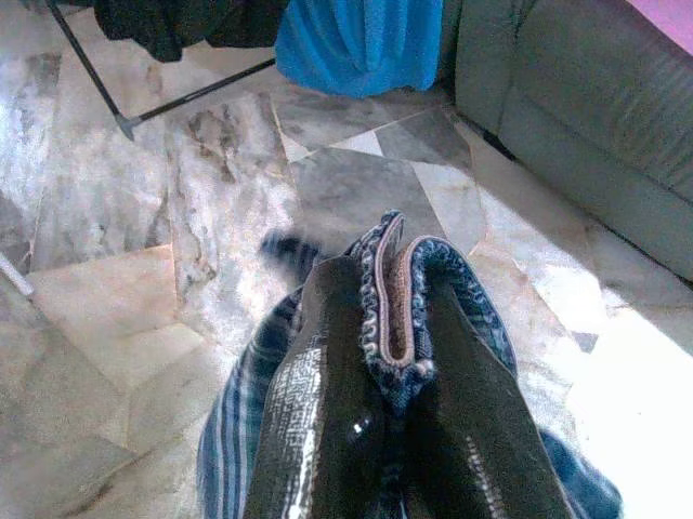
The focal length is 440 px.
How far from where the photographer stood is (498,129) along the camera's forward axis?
0.967 metres

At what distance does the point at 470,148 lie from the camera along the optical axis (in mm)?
1069

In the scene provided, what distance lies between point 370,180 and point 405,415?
3.203 ft

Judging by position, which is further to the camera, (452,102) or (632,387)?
(452,102)

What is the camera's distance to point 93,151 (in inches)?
39.84

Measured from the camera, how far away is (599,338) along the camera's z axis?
825 mm

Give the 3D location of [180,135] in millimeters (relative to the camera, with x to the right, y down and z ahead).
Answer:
(-409, -297, 1050)

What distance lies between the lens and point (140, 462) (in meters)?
0.693

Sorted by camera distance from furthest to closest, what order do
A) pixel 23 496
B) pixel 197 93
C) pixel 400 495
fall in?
pixel 197 93
pixel 23 496
pixel 400 495

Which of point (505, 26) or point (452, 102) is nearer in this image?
point (505, 26)

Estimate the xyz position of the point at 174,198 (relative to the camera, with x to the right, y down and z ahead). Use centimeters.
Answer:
(-38.4, -13.2, 95.6)

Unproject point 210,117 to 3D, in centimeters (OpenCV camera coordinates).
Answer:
(-34.8, -35.4, 108.8)

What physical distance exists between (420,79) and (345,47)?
168 mm

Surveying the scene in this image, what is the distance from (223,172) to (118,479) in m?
0.636

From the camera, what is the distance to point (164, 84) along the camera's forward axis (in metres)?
1.140

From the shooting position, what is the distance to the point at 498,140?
3.356 ft

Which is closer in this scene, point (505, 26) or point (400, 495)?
point (400, 495)

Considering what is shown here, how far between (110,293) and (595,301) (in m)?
0.950

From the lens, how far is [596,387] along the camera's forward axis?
0.779 meters

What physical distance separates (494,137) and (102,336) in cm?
93.5

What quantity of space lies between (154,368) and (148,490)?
0.197 metres

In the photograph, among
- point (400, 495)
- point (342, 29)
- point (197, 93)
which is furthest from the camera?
point (197, 93)

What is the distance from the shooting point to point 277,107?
44.02 inches
